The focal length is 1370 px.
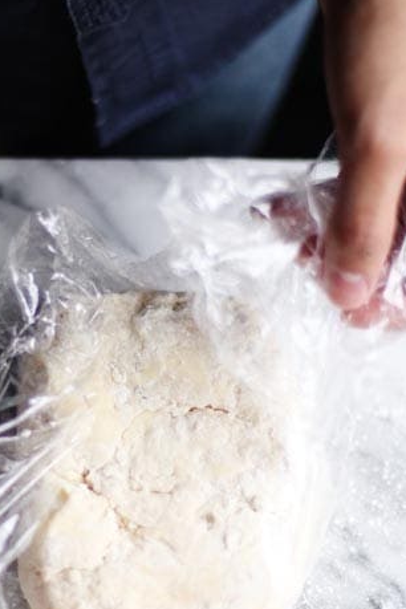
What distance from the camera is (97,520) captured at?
2.52 ft

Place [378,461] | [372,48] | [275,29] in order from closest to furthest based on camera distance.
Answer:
1. [372,48]
2. [378,461]
3. [275,29]

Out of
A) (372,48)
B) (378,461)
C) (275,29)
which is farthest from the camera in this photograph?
(275,29)

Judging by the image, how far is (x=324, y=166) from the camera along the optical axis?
0.90 meters

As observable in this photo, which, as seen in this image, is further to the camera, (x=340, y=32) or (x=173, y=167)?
(x=173, y=167)

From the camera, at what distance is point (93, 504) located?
2.53ft

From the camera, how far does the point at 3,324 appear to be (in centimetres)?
85

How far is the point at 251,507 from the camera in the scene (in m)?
0.78

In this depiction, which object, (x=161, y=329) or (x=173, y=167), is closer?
(x=161, y=329)

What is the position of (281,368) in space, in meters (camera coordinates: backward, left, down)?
(-0.81, -0.05, 0.04)

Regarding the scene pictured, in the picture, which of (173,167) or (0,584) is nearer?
(0,584)

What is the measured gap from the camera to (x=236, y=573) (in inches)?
30.1

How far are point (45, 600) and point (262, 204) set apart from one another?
0.27m

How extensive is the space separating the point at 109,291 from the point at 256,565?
20 centimetres

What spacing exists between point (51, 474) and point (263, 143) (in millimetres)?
816

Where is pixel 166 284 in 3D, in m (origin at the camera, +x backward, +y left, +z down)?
(-0.85, 0.02, -0.01)

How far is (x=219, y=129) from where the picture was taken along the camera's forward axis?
1163 mm

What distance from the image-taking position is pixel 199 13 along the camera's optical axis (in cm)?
100

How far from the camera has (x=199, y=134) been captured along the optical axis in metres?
1.15

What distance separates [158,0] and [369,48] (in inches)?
9.4

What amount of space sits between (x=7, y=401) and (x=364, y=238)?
0.23 meters

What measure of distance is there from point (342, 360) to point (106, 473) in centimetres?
16

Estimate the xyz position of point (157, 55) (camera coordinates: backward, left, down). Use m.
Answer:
(-1.00, 0.03, -0.18)
